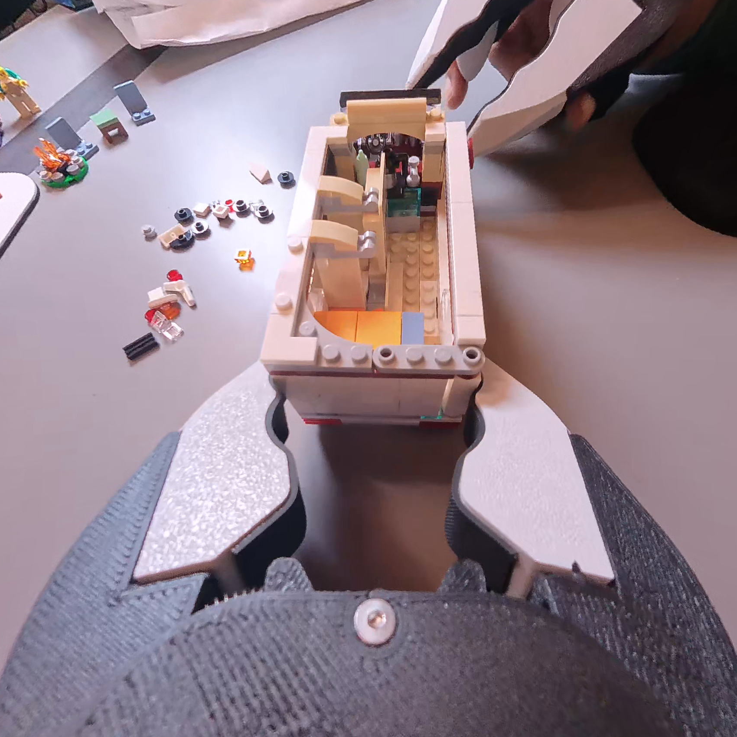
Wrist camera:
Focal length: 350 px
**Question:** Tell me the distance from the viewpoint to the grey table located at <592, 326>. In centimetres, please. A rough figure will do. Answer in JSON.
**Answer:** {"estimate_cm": 17}

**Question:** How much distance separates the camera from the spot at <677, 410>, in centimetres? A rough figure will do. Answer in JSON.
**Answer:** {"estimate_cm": 15}

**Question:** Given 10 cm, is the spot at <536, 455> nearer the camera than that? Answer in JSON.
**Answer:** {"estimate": true}

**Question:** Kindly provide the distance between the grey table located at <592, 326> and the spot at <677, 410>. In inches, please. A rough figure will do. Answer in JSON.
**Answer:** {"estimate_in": 2}

